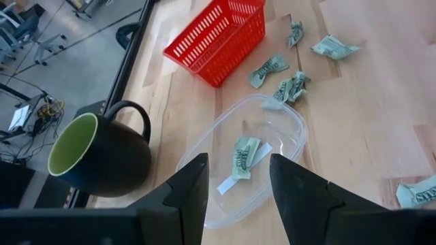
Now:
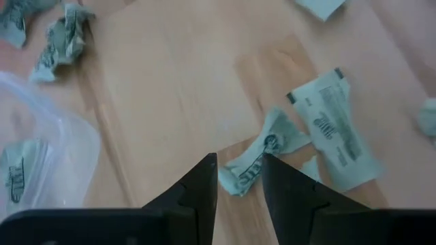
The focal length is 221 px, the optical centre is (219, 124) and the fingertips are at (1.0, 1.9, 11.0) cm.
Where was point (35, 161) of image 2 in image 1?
[254, 150]
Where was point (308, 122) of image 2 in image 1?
out of view
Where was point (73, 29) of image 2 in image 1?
[300, 84]
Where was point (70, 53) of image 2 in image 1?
[296, 96]
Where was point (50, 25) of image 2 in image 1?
[285, 80]
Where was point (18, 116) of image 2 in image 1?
[246, 123]
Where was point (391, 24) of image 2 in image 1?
out of view
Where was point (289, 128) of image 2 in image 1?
out of view
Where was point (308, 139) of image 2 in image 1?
out of view
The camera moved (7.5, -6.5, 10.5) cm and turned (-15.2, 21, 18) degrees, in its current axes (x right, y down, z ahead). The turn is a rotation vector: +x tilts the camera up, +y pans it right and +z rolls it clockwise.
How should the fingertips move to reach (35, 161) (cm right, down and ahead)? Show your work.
In image 1: (254, 150)
Lens distortion: small
Corrected for the turn = (254, 150) rotated by (15.2, -21, -18) degrees = (170, 92)
Parallax in x = 170 − 35 = 135 px
Pixels from centre = 170 − 219 = -49 px
Depth = (focal length × move right − pixels from centre × move ahead) / parallax = (221 × 7.5 − (-49) × 10.5) / 135 = (1657.5 − (-514.5)) / 135 = 2172 / 135 = 16.1 cm
Right of the camera ≈ -13.6 cm
Down from the camera ≈ 2.7 cm
From the fingertips = (right, down, depth) − fingertips = (-13.6, 2.7, 16.1) − (1.0, 1.9, 11.0) = (-14.6, 0.8, 5.1) cm
Would the fingertips close on that exact spot? no
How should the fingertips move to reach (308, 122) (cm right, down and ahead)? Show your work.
In image 1: out of view, so can't triangulate
Depth by eye ≈ 12.5 cm
Right of the camera = (x − centre x) × depth / focal length = (308 − 219) × 12.5 / 221 = 5.0 cm
Down from the camera = (y − centre y) × depth / focal length = (122 − 124) × 12.5 / 221 = -0.1 cm
From the fingertips = (right, down, depth) − fingertips = (5.0, -0.1, 12.5) − (1.0, 1.9, 11.0) = (4.0, -2.0, 1.5) cm
Would the fingertips close on that exact spot? no
